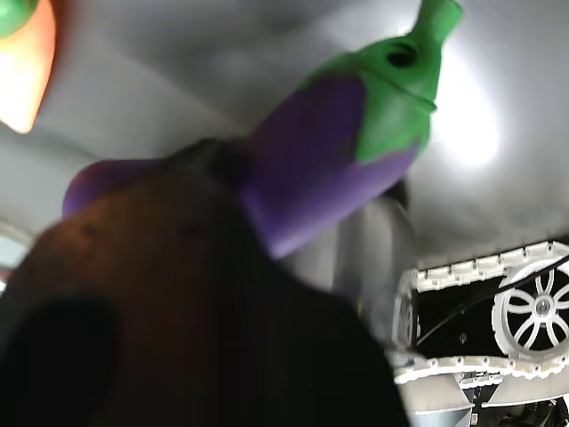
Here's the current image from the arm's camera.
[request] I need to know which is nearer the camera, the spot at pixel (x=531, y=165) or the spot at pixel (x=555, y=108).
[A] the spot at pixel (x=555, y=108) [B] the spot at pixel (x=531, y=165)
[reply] [A]
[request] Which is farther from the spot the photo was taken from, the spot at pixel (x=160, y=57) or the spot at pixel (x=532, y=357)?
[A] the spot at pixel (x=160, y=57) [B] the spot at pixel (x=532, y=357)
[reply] [B]
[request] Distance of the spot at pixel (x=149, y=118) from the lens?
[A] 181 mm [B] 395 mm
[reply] [A]
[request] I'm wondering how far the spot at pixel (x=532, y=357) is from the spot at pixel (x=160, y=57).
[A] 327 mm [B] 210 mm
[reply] [A]
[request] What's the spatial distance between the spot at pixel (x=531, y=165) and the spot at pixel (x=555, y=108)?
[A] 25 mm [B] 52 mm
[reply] [B]
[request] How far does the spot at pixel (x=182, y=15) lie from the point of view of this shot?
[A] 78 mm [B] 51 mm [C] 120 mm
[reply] [C]
